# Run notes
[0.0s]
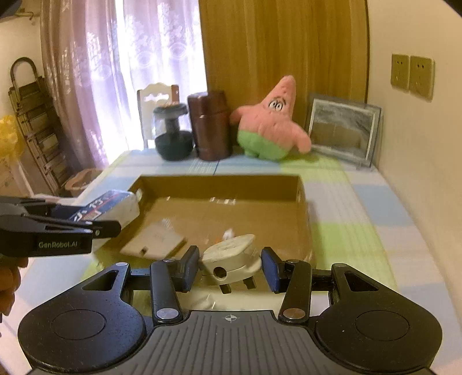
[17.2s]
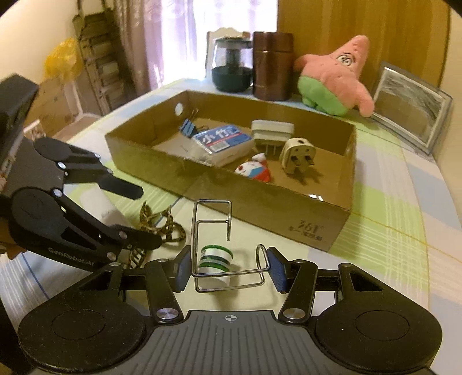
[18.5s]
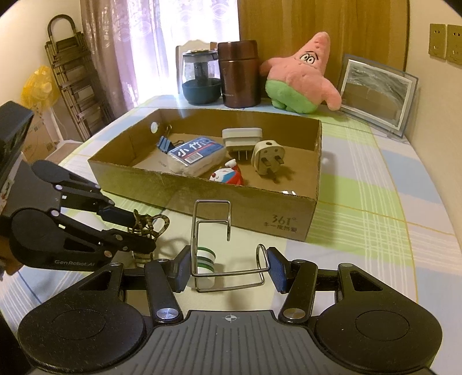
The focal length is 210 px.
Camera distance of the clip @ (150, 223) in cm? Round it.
23 cm
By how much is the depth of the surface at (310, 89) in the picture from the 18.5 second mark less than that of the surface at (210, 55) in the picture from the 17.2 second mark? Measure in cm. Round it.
79 cm
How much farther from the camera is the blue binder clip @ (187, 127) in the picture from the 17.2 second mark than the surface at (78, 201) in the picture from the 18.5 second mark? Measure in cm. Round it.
21 cm
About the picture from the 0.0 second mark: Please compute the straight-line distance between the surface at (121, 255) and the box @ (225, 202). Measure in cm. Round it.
24 cm
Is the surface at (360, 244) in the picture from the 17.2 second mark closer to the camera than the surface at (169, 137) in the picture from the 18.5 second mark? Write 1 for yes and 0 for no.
1
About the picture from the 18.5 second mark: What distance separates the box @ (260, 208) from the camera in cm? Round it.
22 cm
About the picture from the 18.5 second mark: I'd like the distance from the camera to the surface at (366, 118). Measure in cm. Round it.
46 cm
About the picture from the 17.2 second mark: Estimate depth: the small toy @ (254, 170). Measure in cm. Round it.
24 cm
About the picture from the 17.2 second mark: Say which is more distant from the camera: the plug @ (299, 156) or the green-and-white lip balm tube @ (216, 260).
The plug
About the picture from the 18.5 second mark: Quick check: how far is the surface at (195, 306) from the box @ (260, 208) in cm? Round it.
12 cm
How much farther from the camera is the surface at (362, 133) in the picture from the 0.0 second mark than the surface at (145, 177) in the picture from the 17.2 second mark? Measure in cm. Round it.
21 cm
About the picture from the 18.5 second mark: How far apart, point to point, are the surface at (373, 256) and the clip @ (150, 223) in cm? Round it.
26 cm
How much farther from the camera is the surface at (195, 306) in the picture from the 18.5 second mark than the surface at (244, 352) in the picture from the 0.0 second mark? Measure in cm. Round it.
15 cm
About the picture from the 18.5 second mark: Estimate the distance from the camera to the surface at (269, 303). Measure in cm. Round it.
19 cm
